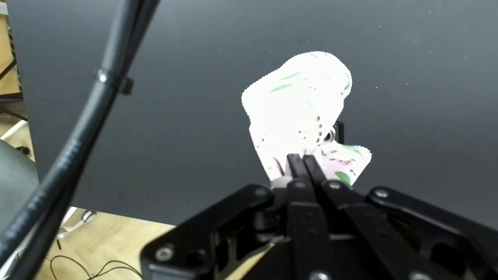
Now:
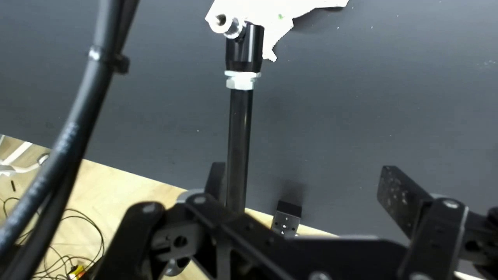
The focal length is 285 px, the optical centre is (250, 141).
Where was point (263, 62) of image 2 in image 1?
hidden
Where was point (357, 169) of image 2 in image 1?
hidden
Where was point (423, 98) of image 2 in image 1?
[463, 136]
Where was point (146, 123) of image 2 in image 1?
[210, 184]
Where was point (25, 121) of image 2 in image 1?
[100, 194]
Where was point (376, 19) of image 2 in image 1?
[409, 75]
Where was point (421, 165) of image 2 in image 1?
[471, 194]
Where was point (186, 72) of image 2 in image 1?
[244, 137]
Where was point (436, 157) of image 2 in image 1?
[484, 185]
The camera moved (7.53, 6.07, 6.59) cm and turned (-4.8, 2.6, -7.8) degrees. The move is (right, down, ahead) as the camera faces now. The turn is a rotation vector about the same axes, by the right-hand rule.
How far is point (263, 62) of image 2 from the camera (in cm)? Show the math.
Match in image 1: hidden, so can't triangulate
Estimated depth ≈ 45.2 cm
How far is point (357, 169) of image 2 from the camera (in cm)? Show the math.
Match in image 1: hidden, so can't triangulate
Estimated depth ≈ 47.7 cm
